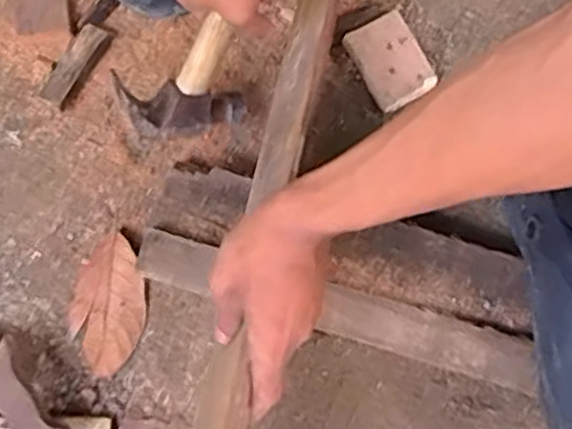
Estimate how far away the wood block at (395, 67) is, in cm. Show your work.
Opposite edges: (367, 22), (413, 101)
True size ≈ 8.3 cm
Size in the image = √((413 − 367)² + (101 − 22)²) = 91 px
Focal length ≈ 700 px
Depth = focal length × true size ÷ size in the image = 700 × 8.3 ÷ 91 = 63.8 cm
